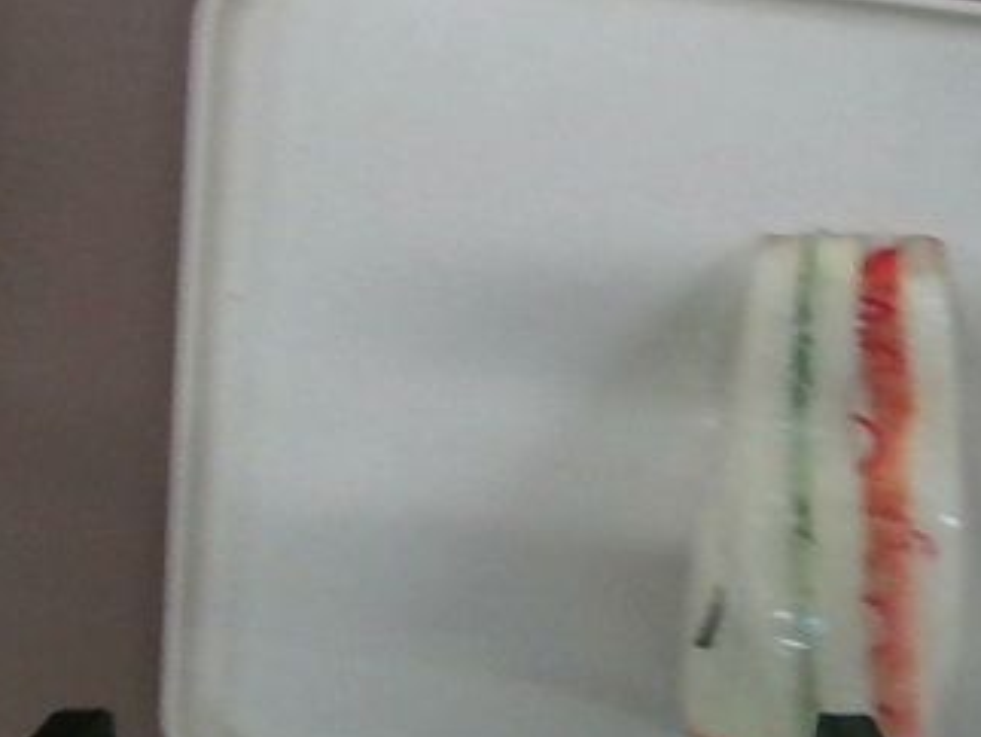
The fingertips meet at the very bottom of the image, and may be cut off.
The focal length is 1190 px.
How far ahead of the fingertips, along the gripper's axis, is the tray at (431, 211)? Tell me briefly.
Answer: Roughly 17.3 cm ahead of the tips.
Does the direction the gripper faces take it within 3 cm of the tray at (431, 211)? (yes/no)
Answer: No
